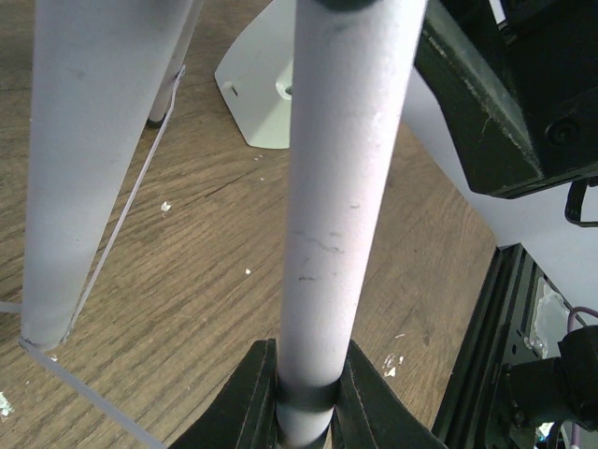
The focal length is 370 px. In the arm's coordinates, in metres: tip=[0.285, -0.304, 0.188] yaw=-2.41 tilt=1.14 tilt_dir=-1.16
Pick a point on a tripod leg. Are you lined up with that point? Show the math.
Tripod leg: pixel (353, 46)
Going straight down, the gripper lands at: (141, 428)
Offset right in the picture ≈ -0.039 m, after correcting for the viewing angle (in raw pixels, the point is right of the landing spot)
Offset up in the picture ≈ 0.010 m
Picture right, in the arm's axes = (cos(yaw), sin(yaw)) = (cos(-2.41), sin(-2.41)) = (-0.744, -0.668)
Picture up, in the arm's axes = (-sin(yaw), cos(yaw)) = (0.668, -0.744)
Move = offset right × picture right + offset up × picture up = -0.039 × (-0.744, -0.668) + 0.010 × (0.668, -0.744) = (0.036, 0.019) m
Goal = tip + move = (0.285, -0.304) + (0.036, 0.019) = (0.321, -0.285) m
Length of the move = √(0.036² + 0.019²) = 0.041 m
Lined up (within 0.02 m)? 0.041 ≥ 0.02, so no
